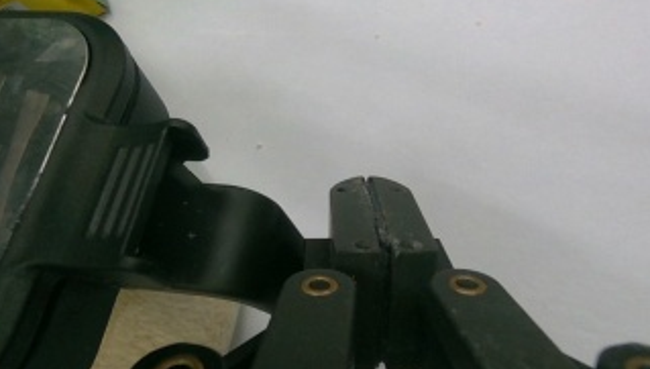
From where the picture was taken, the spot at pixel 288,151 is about 16.3 centimetres away.
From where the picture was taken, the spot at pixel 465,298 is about 6.8 centimetres away.
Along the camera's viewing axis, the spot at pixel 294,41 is 19.0 centimetres out.
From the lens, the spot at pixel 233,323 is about 12.5 centimetres away.
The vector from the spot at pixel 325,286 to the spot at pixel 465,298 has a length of 2.2 centimetres.
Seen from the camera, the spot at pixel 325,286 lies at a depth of 7.3 centimetres.
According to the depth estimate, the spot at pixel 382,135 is 16.0 centimetres from the camera.
